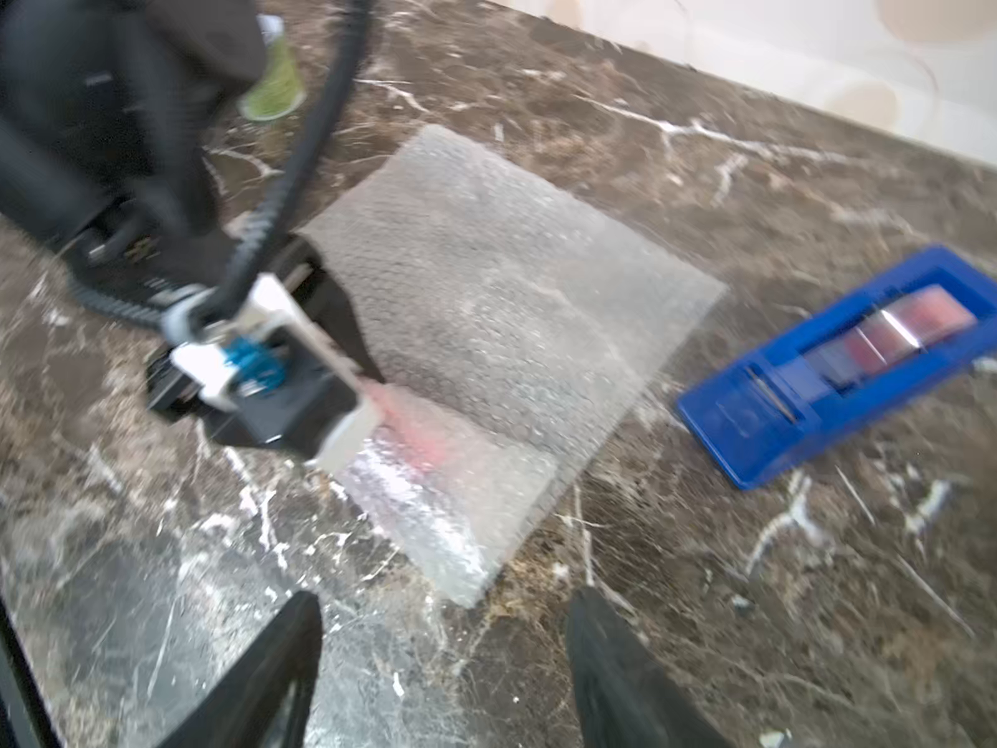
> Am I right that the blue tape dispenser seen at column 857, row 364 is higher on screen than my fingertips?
Yes.
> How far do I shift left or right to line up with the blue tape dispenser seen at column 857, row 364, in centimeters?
21.1 cm right.
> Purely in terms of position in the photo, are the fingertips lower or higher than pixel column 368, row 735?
In the photo, the fingertips appear higher than pixel column 368, row 735.
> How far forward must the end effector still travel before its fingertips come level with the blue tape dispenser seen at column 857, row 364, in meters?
The blue tape dispenser seen at column 857, row 364: 0.133 m.
